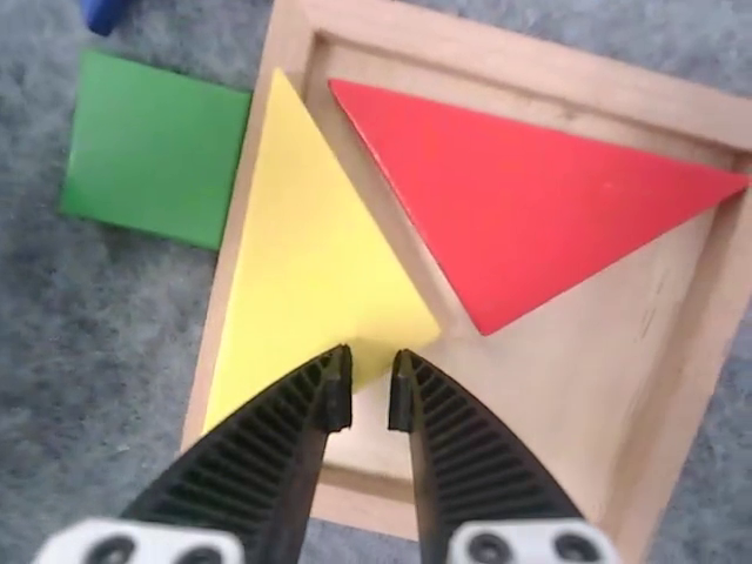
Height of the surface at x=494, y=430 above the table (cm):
4.0
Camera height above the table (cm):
13.0
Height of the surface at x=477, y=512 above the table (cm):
5.8
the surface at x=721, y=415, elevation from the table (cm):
0.0
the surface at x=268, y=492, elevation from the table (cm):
5.4
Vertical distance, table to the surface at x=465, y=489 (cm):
5.3
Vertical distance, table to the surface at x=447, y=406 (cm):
3.3
